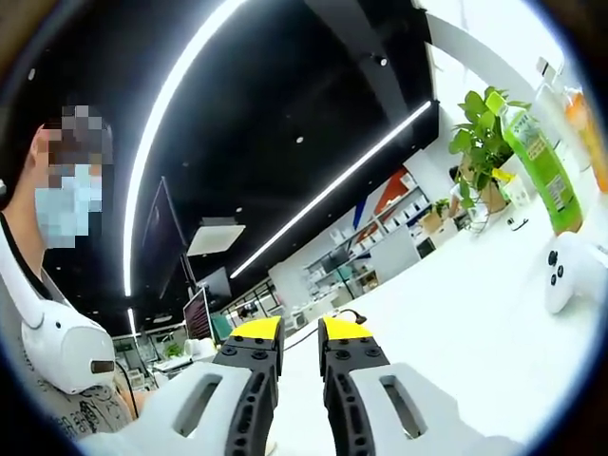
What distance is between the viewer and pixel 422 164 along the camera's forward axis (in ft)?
14.027

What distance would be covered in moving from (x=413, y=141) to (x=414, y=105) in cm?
119.0

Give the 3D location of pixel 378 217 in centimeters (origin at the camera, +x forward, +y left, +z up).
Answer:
(495.6, -199.7, 26.2)

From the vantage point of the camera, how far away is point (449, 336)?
7.01 inches

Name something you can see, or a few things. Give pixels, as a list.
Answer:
- white game controller (568, 269)
- green bottle (543, 171)
- person (59, 214)

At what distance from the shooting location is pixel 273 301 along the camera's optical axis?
525.7 cm

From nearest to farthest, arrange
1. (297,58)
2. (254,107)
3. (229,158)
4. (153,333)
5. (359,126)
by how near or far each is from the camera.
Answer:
(297,58), (254,107), (229,158), (359,126), (153,333)

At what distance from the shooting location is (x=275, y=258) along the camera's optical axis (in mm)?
5726

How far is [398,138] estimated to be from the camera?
3797 millimetres

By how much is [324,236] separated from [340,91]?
4128 mm

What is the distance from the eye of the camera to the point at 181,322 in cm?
434.8

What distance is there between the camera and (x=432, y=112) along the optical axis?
10.577 ft

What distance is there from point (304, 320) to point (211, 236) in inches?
91.76

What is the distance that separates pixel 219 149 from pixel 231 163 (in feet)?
1.050

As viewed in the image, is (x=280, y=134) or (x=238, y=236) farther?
(x=238, y=236)

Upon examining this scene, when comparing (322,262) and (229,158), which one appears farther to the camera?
(322,262)

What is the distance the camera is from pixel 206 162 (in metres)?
2.306

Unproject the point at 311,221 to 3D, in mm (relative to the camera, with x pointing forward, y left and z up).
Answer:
(5149, -237, 137)
